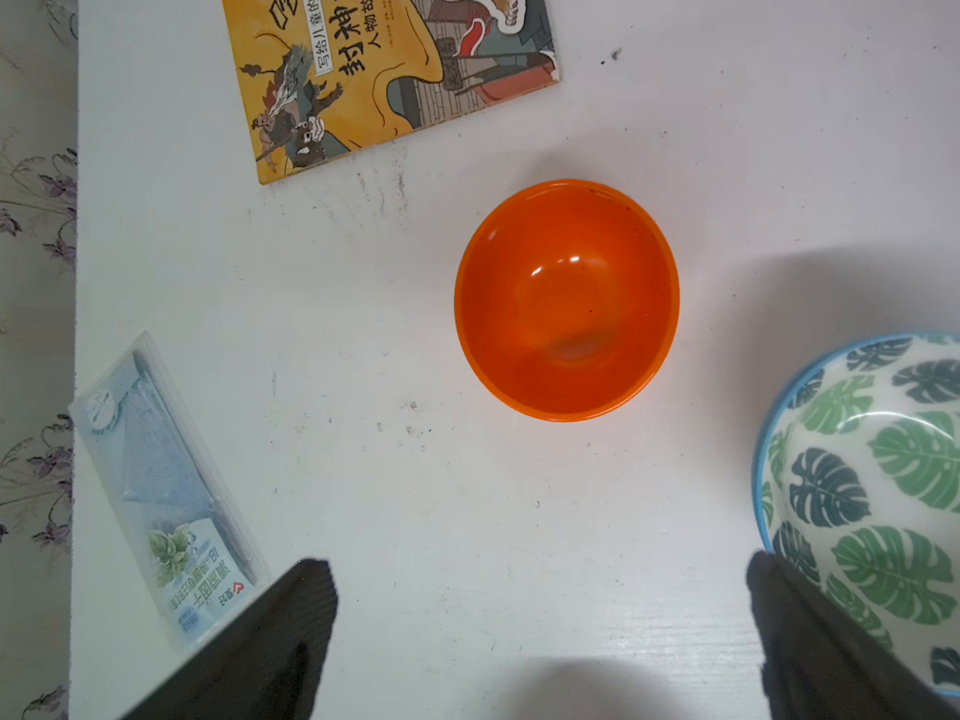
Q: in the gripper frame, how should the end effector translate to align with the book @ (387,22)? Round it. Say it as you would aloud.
four inches left and five inches up
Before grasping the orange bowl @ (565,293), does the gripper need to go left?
nope
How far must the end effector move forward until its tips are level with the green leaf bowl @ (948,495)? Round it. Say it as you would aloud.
three inches
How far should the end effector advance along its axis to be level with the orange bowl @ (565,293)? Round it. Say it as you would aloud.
seven inches
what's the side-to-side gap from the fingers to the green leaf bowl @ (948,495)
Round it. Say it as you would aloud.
seven inches right
